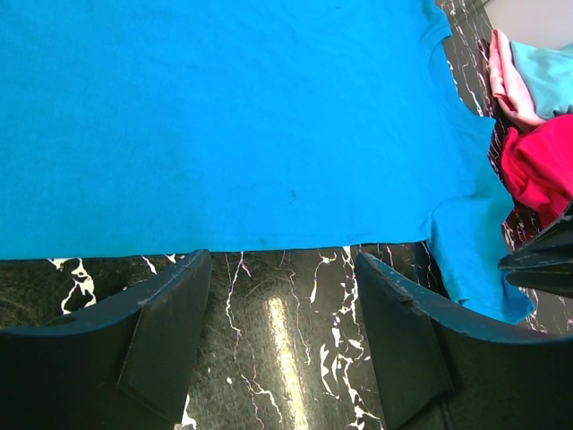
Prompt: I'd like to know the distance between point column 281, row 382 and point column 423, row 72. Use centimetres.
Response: ~43.5 centimeters

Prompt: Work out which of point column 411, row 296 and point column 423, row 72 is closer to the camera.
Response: point column 411, row 296

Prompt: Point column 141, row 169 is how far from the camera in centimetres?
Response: ~22.6 centimeters

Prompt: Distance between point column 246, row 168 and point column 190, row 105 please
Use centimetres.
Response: ~6.3 centimeters

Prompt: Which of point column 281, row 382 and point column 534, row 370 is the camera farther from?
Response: point column 281, row 382

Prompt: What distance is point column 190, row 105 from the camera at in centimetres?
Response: ~26.0 centimeters

